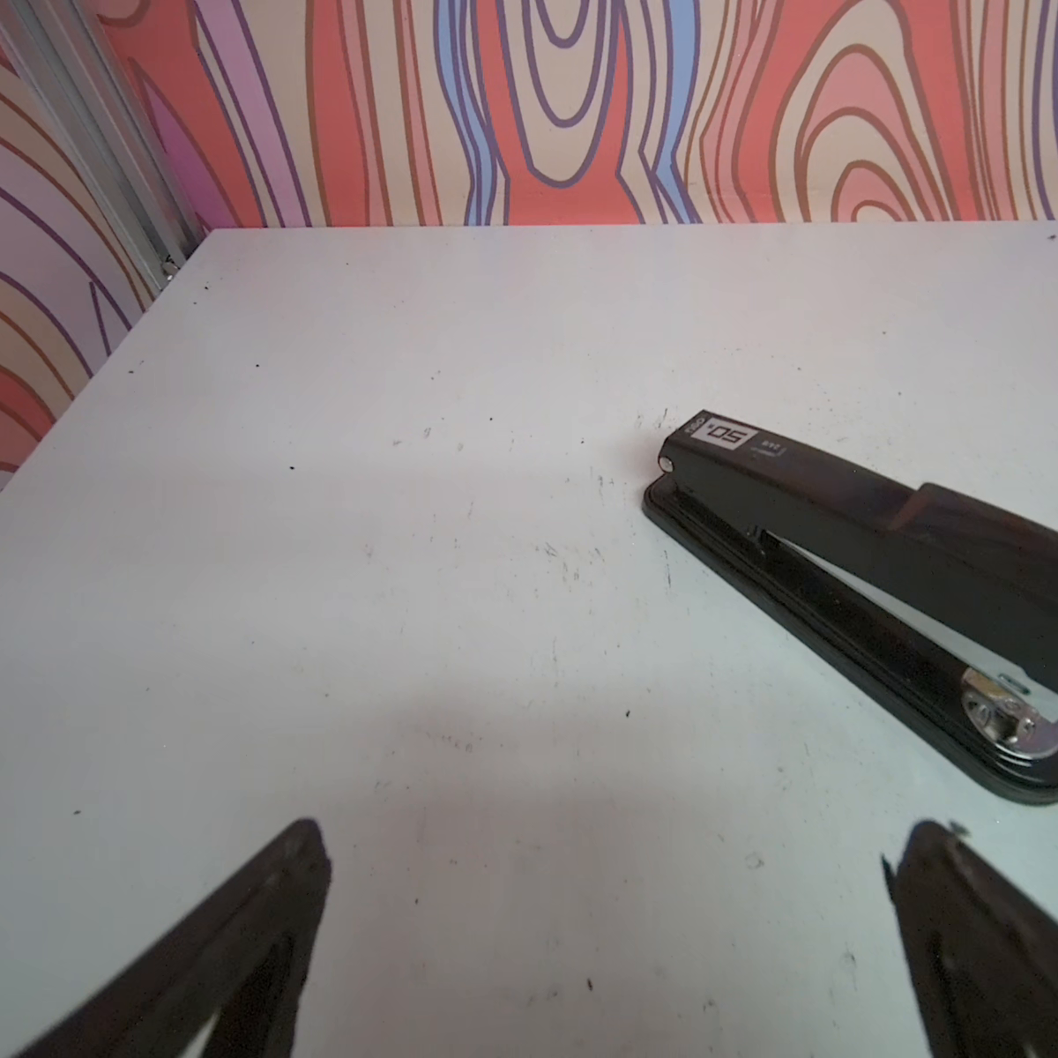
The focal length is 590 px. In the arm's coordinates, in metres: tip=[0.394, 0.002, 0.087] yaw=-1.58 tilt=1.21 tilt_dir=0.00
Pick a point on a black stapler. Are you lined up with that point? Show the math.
Black stapler: at (913, 585)
Spot straight below the gripper: (614, 944)
Gap right in the picture ≈ 0.082 m
Gap up in the picture ≈ 0.069 m
Picture right, in the arm's axes = (cos(yaw), sin(yaw)) = (cos(-1.58), sin(-1.58)) = (-0.009, -1.000)
Picture up, in the arm's axes = (-sin(yaw), cos(yaw)) = (1.000, -0.009)
Move = gap right * picture right + gap up * picture up = 0.082 * (-0.009, -1.000) + 0.069 * (1.000, -0.009) = (0.068, -0.083) m
Target = tip + move = (0.394, 0.002) + (0.068, -0.083) = (0.462, -0.081) m
Length of the move = sqrt(0.068^2 + (-0.083)^2) = 0.107 m
Lined up (within 0.02 m)? 0.107 >= 0.02, so no
